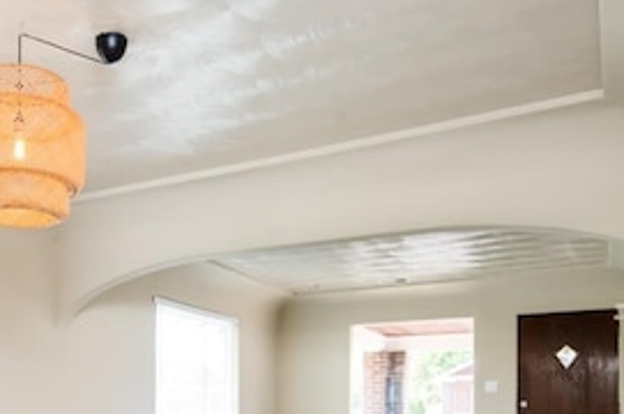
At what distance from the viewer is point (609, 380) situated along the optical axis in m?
9.61

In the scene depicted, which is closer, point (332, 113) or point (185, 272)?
point (332, 113)

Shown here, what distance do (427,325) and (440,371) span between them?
569mm

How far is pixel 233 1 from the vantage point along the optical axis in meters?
3.68

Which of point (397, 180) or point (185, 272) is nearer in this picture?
point (397, 180)

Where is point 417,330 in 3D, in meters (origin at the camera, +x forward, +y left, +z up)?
(11.03, -1.26, -1.54)

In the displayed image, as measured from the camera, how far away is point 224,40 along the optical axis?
4048 mm

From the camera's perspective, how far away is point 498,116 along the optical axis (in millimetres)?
5319

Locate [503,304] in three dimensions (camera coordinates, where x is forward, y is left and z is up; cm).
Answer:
(1012, -207, -110)

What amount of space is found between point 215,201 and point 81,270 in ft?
4.37

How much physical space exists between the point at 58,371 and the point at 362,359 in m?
5.06

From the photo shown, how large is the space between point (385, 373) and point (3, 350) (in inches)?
230

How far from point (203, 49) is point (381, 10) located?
2.78 feet

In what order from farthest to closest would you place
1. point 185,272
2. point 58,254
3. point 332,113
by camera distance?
point 185,272, point 58,254, point 332,113

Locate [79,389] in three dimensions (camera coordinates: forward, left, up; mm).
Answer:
(6815, 1913, -1519)

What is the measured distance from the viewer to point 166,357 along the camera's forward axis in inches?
329

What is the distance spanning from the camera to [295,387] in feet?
35.7

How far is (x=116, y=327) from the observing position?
739 centimetres

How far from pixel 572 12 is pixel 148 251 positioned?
11.7ft

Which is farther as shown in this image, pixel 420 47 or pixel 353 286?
pixel 353 286

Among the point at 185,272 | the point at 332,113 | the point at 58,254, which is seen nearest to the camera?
the point at 332,113

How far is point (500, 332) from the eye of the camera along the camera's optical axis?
10.1 metres

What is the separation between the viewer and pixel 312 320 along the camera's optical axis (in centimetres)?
1095
